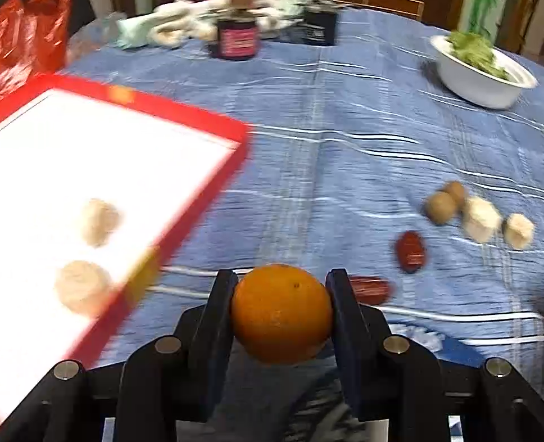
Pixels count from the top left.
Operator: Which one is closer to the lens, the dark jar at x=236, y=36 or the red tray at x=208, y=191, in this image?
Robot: The red tray
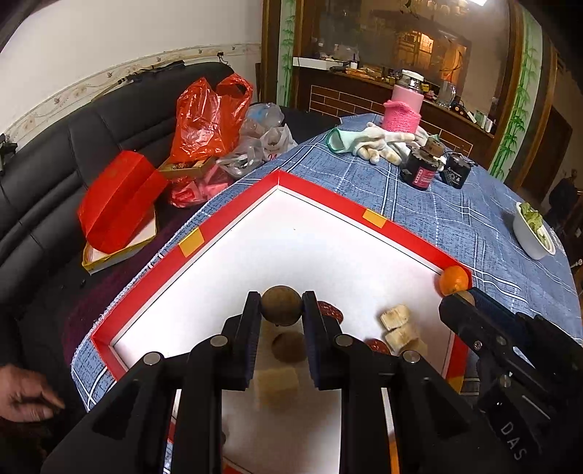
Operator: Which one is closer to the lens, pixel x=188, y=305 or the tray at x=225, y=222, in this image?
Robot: Pixel x=188, y=305
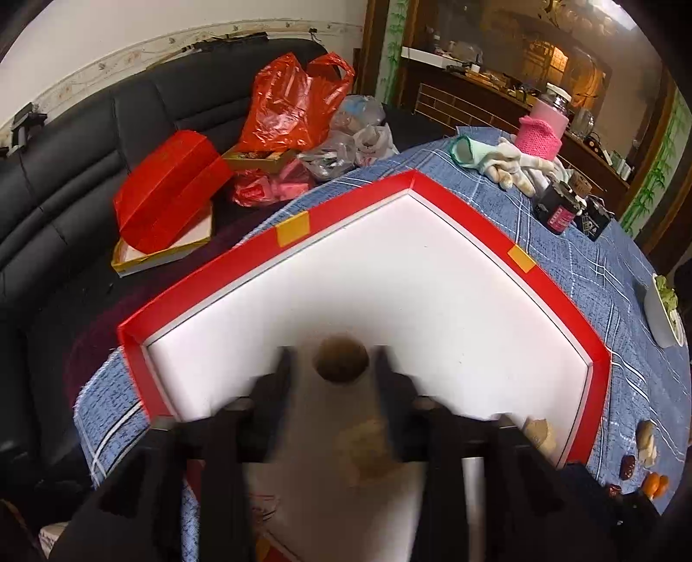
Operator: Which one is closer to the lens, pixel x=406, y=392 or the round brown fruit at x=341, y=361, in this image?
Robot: Pixel x=406, y=392
